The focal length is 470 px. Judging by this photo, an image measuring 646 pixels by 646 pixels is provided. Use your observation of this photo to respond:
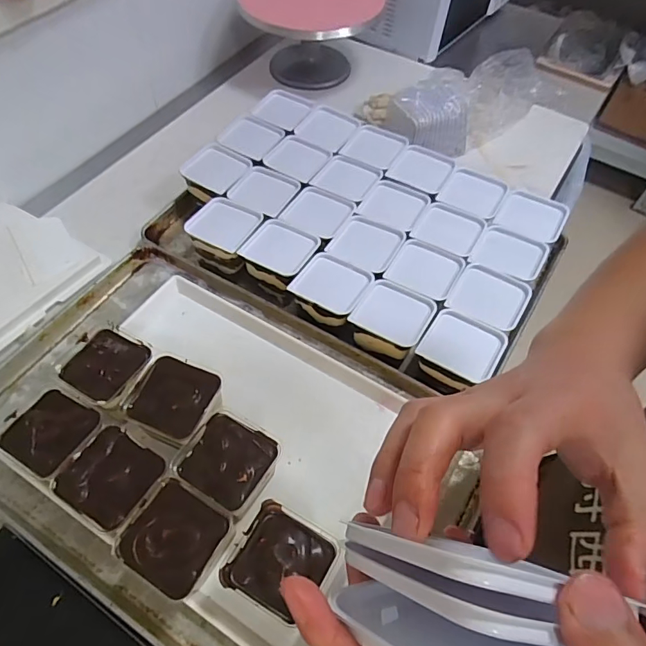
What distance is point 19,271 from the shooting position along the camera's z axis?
694mm

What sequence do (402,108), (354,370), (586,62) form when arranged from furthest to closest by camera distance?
(586,62) > (402,108) > (354,370)

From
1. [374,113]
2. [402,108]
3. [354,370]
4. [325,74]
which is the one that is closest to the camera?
[354,370]

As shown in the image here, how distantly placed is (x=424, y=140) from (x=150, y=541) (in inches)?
32.13

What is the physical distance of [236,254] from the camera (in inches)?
27.01

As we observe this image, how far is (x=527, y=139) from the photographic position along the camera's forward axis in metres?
1.039

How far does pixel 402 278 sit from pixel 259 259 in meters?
0.206

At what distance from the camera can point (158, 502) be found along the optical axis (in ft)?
1.441

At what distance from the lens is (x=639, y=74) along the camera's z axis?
2.016 metres

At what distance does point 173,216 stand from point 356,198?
0.311 metres

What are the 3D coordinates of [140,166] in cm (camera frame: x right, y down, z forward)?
(-36.0, -30.1, 94.2)

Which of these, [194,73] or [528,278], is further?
[194,73]

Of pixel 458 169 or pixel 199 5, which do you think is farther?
pixel 199 5

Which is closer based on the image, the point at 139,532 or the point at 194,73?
the point at 139,532

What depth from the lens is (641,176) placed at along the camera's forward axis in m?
2.106

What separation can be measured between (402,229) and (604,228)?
1893 millimetres

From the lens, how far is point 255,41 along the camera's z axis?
111.8 cm

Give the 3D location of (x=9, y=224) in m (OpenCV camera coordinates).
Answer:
(-0.507, -0.155, 0.757)

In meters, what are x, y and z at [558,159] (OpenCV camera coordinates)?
(0.475, -0.325, 1.009)

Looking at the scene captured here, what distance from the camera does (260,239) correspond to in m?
0.700

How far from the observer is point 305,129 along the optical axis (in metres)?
0.863

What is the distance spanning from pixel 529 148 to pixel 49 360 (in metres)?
0.978

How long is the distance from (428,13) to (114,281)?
0.959 meters
